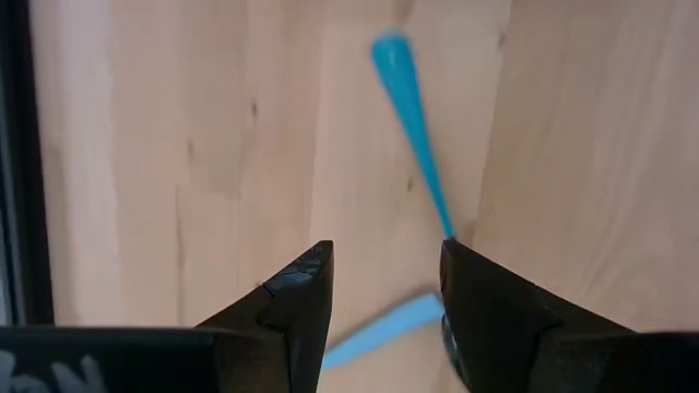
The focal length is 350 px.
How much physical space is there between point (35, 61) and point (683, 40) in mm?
380

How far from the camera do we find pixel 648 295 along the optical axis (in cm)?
17.6

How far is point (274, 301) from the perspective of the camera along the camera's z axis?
0.067 m

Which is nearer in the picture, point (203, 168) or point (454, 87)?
point (454, 87)

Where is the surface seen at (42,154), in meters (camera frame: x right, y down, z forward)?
(-0.224, -0.033, 0.253)

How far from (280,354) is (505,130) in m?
0.165

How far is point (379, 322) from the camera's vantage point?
0.207 meters

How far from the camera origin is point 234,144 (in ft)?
0.717

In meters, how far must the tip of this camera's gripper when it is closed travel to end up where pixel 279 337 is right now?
0.058

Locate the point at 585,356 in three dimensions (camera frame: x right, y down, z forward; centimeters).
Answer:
(3.2, 2.1, 4.8)

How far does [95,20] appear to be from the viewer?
0.752 feet

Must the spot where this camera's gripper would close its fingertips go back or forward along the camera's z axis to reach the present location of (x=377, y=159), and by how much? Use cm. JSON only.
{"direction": "forward", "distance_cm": 8.9}

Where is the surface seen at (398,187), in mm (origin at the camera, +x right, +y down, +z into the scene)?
(26, -7, 198)

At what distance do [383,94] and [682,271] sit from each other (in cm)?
17.2

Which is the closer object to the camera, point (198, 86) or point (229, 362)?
point (229, 362)

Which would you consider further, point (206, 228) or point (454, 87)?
point (206, 228)

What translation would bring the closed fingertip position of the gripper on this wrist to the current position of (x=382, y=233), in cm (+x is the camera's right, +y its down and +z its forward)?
(0.7, 0.0, 9.5)

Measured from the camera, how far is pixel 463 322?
88 mm

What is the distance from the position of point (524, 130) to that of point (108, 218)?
0.275 meters

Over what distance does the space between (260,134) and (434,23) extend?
0.115m

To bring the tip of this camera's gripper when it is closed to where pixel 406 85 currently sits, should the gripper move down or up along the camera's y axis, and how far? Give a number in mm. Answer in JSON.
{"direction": "up", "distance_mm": 80}

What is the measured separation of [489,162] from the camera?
0.606 feet

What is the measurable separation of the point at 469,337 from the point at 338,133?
0.141 m

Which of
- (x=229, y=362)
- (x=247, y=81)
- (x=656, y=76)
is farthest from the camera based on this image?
(x=247, y=81)

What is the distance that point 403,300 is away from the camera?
206mm

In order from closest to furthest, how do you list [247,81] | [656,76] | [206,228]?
[656,76]
[247,81]
[206,228]

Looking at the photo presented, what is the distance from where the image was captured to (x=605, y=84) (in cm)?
16.7
